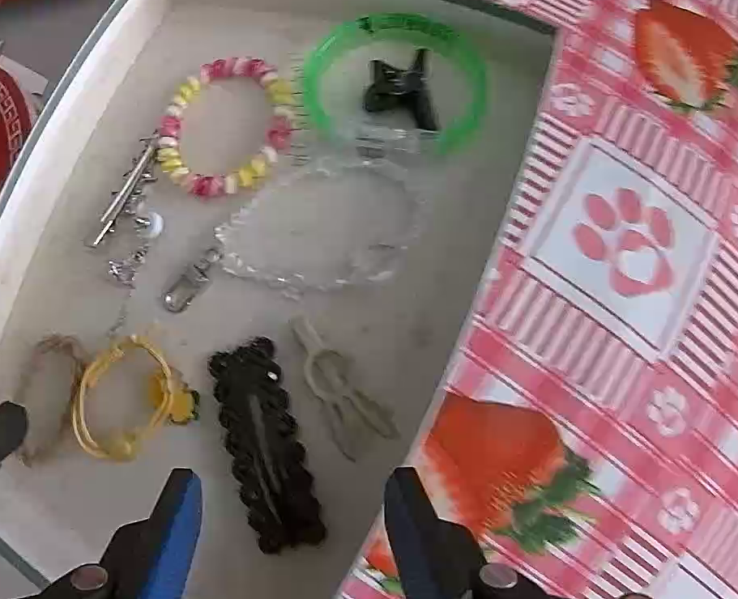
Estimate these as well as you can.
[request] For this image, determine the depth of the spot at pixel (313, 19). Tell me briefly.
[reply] The camera is 8.4 inches from the spot at pixel (313, 19).
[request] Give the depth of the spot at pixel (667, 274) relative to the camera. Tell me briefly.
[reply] 7.1 inches, roughly.
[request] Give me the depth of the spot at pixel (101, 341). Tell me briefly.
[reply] About 7.7 inches from the camera.
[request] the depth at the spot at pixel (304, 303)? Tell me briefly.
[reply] Depth: 7.4 inches.
